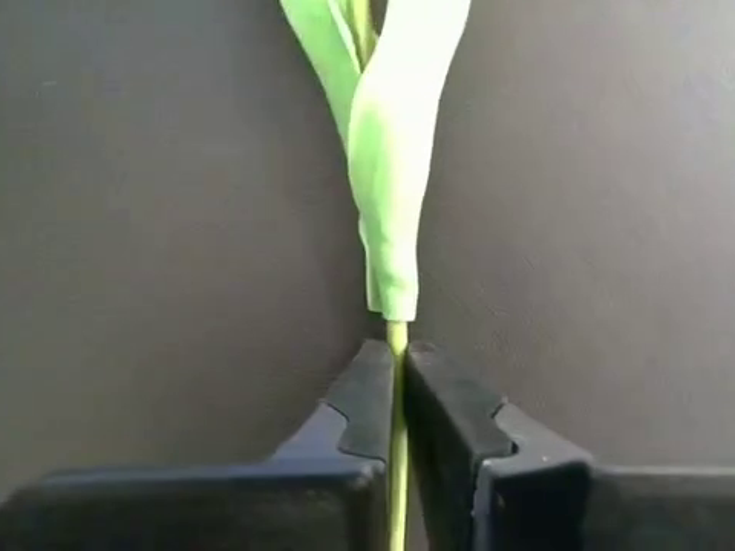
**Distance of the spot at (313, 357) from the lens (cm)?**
10.4 centimeters

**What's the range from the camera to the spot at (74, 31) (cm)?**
10.7 centimeters

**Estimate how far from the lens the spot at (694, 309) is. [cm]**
10.2 centimeters

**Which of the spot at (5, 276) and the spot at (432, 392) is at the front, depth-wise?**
the spot at (432, 392)

